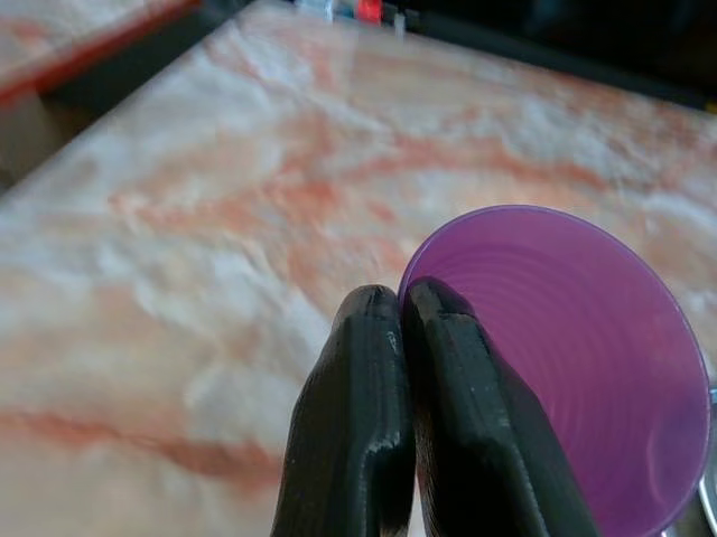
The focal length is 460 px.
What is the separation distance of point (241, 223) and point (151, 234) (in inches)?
2.32

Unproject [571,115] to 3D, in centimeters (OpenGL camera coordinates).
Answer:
(28.8, 21.4, -63.1)

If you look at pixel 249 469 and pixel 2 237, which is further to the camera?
pixel 2 237

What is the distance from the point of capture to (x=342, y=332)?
0.07 m

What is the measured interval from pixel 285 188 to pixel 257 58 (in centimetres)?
28.0

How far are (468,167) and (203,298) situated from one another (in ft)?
0.97

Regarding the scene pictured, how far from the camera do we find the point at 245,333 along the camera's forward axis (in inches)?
10.07

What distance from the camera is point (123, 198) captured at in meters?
0.32

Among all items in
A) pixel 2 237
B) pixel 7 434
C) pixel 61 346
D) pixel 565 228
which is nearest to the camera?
pixel 565 228

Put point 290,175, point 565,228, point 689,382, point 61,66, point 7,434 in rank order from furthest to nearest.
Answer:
point 61,66 > point 290,175 > point 7,434 > point 565,228 > point 689,382

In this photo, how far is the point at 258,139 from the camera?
1.358 ft

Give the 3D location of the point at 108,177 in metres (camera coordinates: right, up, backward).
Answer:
(-0.188, 0.068, -0.334)

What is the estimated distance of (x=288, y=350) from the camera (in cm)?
25.3

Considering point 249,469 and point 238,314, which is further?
point 238,314

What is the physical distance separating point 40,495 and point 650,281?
8.89 inches

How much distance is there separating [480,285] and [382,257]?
19.6cm

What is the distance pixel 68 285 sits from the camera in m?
0.26

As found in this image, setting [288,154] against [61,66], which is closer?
[288,154]

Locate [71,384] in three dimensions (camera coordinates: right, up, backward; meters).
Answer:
(-0.139, -0.054, -0.215)

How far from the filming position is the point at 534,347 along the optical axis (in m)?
0.13

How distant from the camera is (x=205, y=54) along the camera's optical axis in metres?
0.54

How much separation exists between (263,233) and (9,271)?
0.484ft

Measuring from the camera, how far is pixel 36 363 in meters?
0.22
